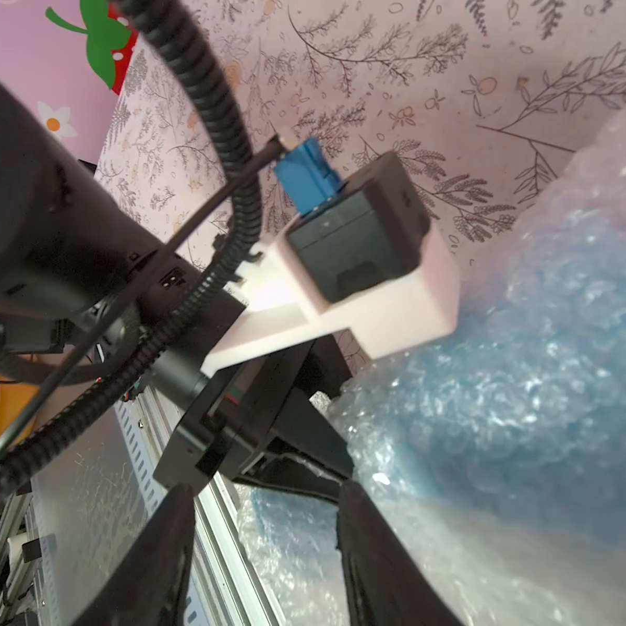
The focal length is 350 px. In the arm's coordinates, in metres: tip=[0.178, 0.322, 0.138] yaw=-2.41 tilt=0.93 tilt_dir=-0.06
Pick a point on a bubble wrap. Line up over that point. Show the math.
Bubble wrap: at (558, 444)
Spot straight below the gripper: (355, 468)
Offset right in the image: about 0.060 m
Offset up in the image: about 0.019 m
Image right, in the arm's axes = (cos(yaw), sin(yaw)) = (cos(-2.41), sin(-2.41)) = (-0.744, -0.668)
Image up, in the arm's axes = (-sin(yaw), cos(yaw)) = (0.668, -0.744)
Move = offset right * image right + offset up * image up = 0.060 * (-0.744, -0.668) + 0.019 * (0.668, -0.744) = (-0.032, -0.054) m
Goal = tip + move = (0.178, 0.322) + (-0.032, -0.054) = (0.146, 0.268) m
Distance to move = sqrt((-0.032)^2 + (-0.054)^2) = 0.063 m
Already lined up (within 0.02 m)? 0.063 >= 0.02, so no
